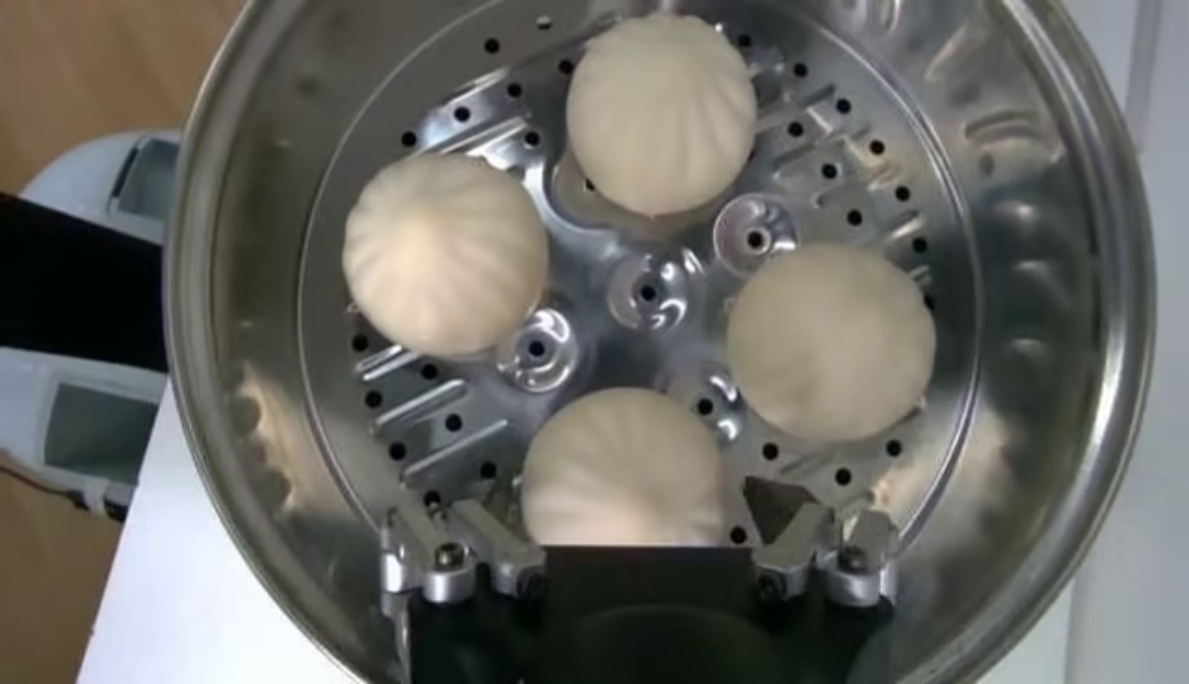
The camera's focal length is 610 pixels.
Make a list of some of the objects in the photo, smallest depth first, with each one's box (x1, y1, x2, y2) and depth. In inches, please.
white steamed bun: [522, 388, 725, 546]; 7.6 in
white steamed bun: [342, 154, 548, 357]; 7.9 in
white steamed bun: [726, 243, 936, 442]; 8.2 in
white steamed bun: [567, 13, 756, 216]; 8.6 in
metal steamer pot: [167, 0, 1154, 682]; 9.1 in

